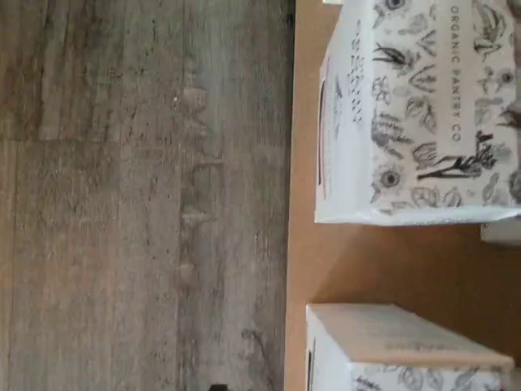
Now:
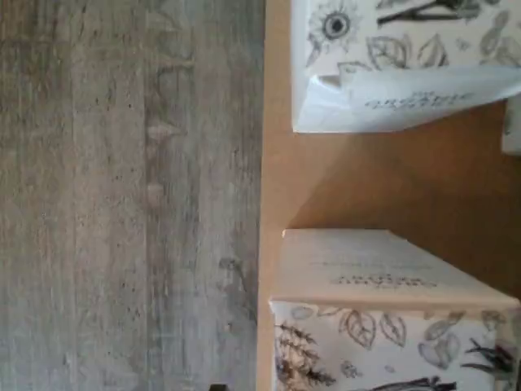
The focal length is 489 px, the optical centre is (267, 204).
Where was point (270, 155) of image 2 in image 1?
[296, 241]
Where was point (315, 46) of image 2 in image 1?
[376, 191]
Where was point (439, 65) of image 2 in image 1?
[457, 206]
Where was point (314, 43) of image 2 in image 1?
[376, 189]
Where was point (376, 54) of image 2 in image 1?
[417, 197]
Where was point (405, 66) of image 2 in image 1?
[436, 206]
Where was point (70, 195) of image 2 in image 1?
[111, 273]
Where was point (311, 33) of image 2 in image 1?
[373, 182]
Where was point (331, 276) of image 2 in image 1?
[380, 344]
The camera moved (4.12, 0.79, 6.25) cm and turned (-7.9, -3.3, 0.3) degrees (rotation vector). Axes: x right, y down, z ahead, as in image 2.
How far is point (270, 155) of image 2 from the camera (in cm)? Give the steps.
In image 1: (296, 241)
Lens distortion: small
With the camera's turn undone = (296, 241) rotated by (7.9, 3.3, -0.3) degrees = (324, 173)
Disparity in x = 324 - 270 = 54 px
Pixels from centre = 324 - 267 = 57 px
Depth = (focal length × move right - pixels from centre × move ahead) / disparity = (489 × 4.12 - 57 × 6.25) / 54 = (2014.68 - 356.25) / 54 = 1658.43 / 54 = 30.7 cm
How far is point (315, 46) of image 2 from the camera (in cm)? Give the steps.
In image 1: (376, 191)
Lens distortion: small
With the camera's turn undone = (376, 191) rotated by (7.9, 3.3, -0.3) degrees = (407, 121)
Disparity in x = 407 - 315 = 92 px
Pixels from centre = 407 - 267 = 140 px
Depth = (focal length × move right - pixels from centre × move ahead) / disparity = (489 × 4.12 - 140 × 6.25) / 92 = (2014.68 - 875) / 92 = 1139.68 / 92 = 12.4 cm
